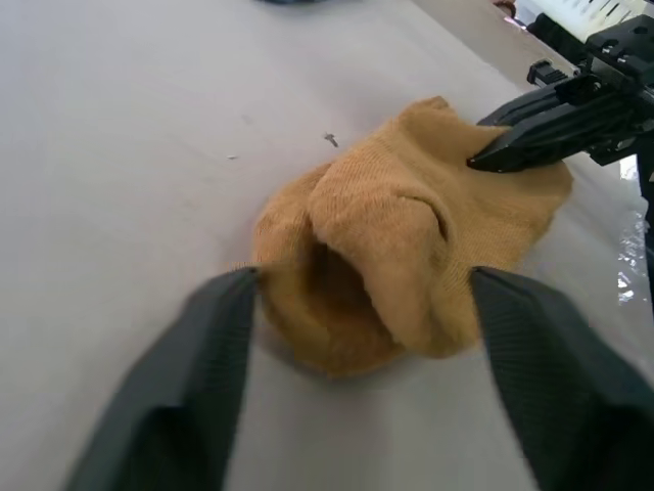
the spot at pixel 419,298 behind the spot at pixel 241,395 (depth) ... 2 cm
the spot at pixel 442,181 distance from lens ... 17 cm
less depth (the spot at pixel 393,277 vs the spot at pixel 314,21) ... the spot at pixel 393,277
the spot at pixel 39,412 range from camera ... 8 cm
